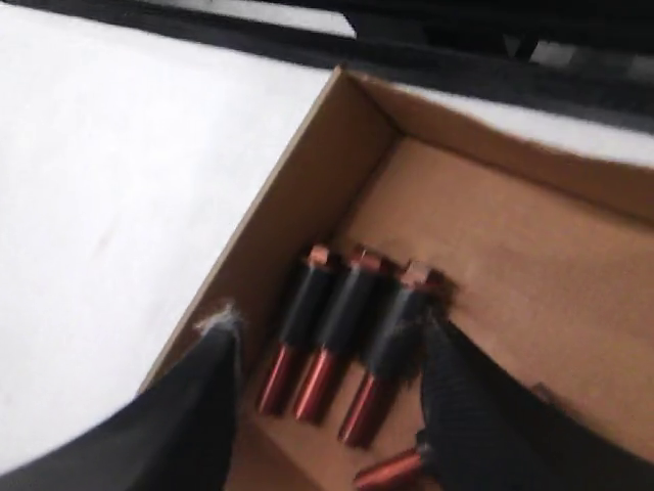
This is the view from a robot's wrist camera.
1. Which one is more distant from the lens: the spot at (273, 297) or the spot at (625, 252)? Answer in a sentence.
The more distant is the spot at (273, 297).
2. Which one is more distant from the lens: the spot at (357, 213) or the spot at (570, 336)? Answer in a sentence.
The more distant is the spot at (357, 213).
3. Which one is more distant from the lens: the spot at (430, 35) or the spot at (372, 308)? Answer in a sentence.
The more distant is the spot at (430, 35).
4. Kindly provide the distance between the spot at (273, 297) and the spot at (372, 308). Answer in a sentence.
It comes to 0.04 m.
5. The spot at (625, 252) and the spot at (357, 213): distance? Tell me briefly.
roughly 0.11 m
